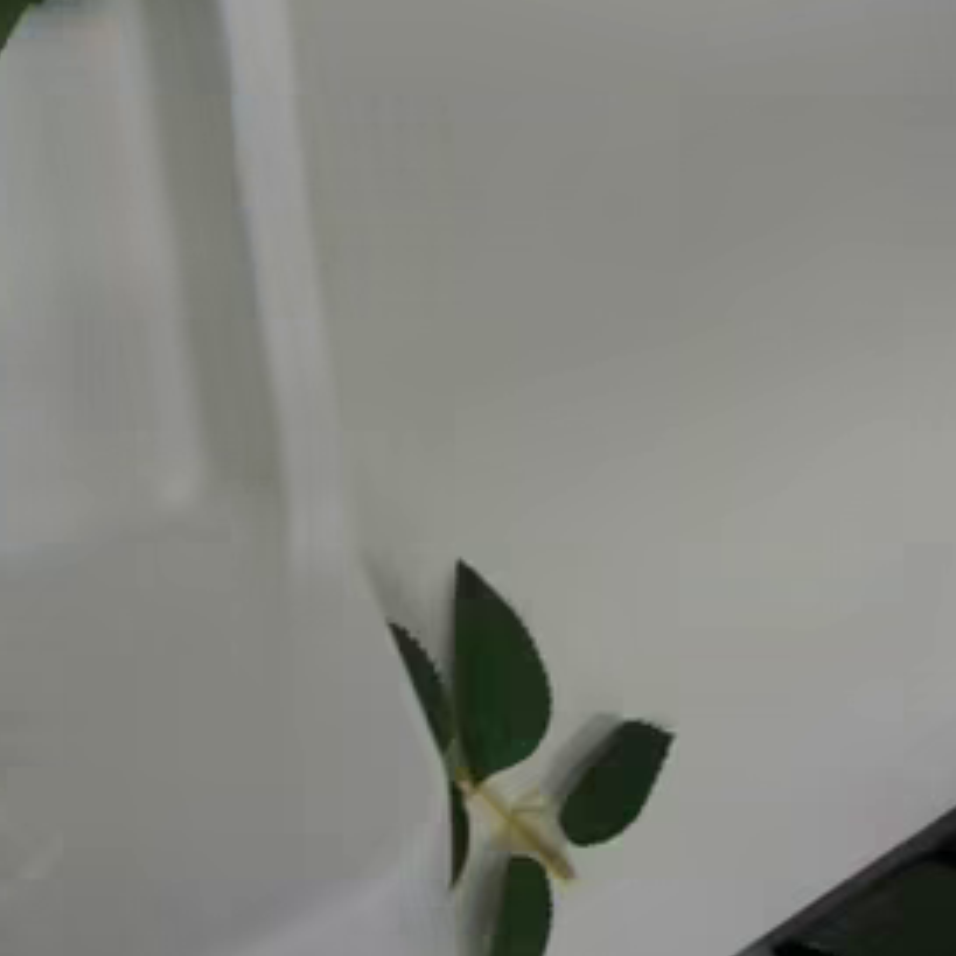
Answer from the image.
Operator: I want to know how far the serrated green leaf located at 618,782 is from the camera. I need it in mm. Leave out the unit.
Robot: 376
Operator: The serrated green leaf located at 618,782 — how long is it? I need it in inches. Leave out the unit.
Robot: 1.5
